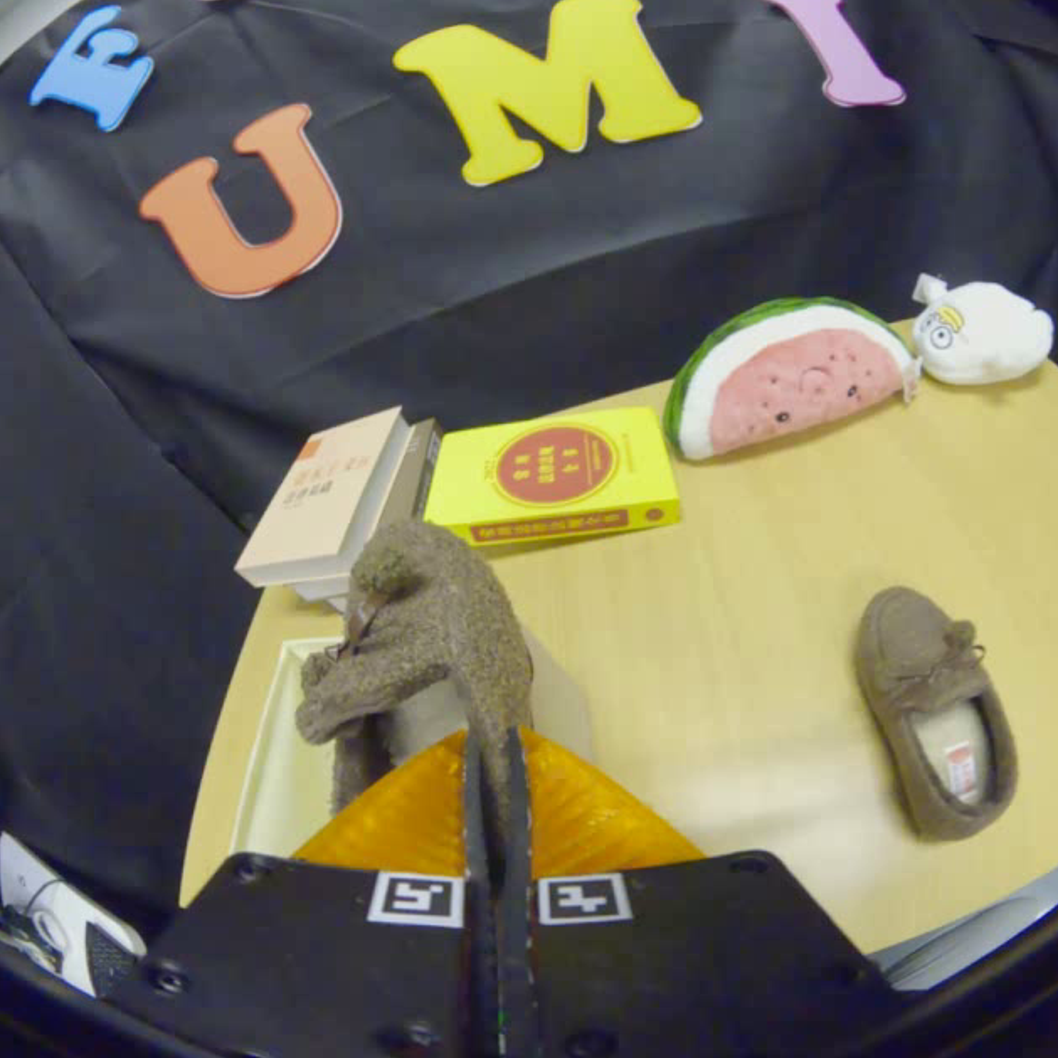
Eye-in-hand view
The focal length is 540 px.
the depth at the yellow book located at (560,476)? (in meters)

0.572 meters

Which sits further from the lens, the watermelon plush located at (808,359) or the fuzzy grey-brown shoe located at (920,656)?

The watermelon plush

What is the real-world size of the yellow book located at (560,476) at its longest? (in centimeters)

26.4 centimeters

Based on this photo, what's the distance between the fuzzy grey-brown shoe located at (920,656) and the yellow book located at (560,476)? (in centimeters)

40.4 centimeters

